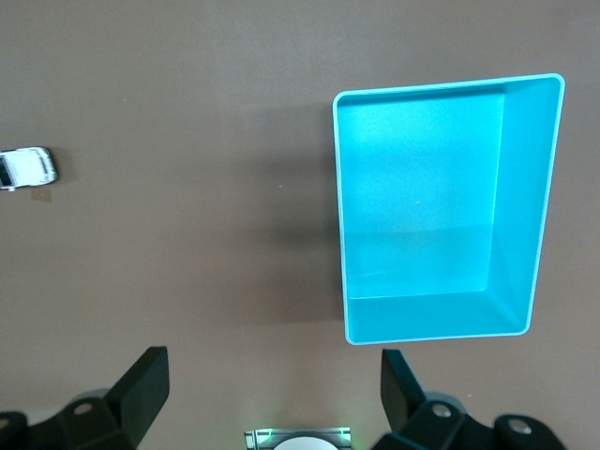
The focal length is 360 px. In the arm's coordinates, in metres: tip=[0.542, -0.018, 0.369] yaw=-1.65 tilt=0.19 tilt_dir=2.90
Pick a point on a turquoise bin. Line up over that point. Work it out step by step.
Turquoise bin: pixel (444, 164)
Where the gripper would land: (300, 190)
Gap right in the image: about 0.201 m
Gap up in the image: about 0.036 m
Image right, in the arm's axes = (cos(yaw), sin(yaw)) = (cos(-1.65), sin(-1.65)) = (-0.079, -0.997)
Image up, in the arm's axes = (-sin(yaw), cos(yaw)) = (0.997, -0.079)
Move = gap right * image right + gap up * image up = 0.201 * (-0.079, -0.997) + 0.036 * (0.997, -0.079) = (0.020, -0.203) m
Goal = tip + move = (0.542, -0.018) + (0.020, -0.203) = (0.562, -0.221) m
Length of the move = sqrt(0.020^2 + (-0.203)^2) = 0.204 m
Already lined up (within 0.02 m)? 0.204 >= 0.02, so no
